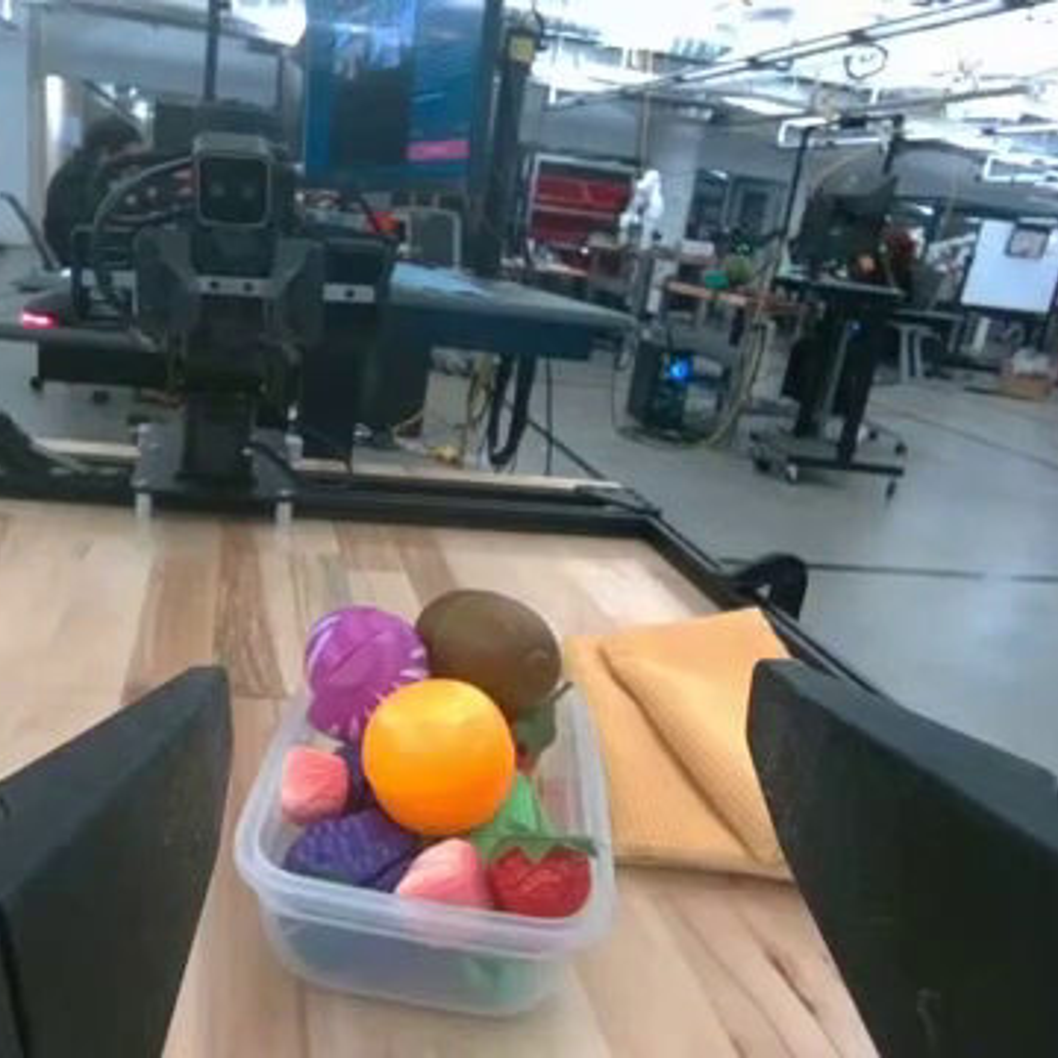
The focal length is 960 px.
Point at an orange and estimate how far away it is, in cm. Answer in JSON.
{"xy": [436, 745], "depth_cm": 32.0}
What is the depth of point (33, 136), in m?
4.602
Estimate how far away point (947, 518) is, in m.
4.381
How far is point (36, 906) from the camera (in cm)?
6.2
